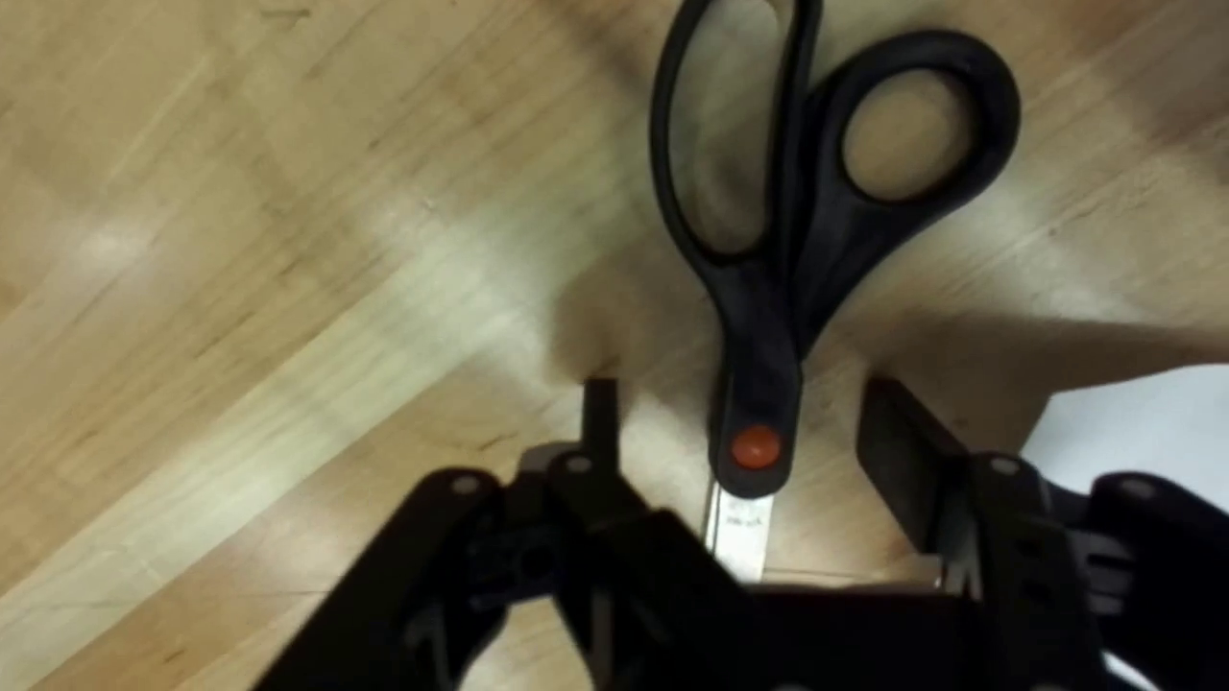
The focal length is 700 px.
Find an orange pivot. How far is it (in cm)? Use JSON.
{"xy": [756, 447], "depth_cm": 16.1}
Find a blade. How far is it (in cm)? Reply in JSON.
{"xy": [742, 537], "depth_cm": 17.7}
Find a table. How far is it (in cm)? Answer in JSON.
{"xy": [287, 316], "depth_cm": 17.7}
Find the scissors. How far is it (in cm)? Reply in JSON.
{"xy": [763, 335], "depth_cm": 15.4}
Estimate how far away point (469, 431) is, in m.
0.18
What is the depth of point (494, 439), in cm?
18.3
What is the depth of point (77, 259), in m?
0.18
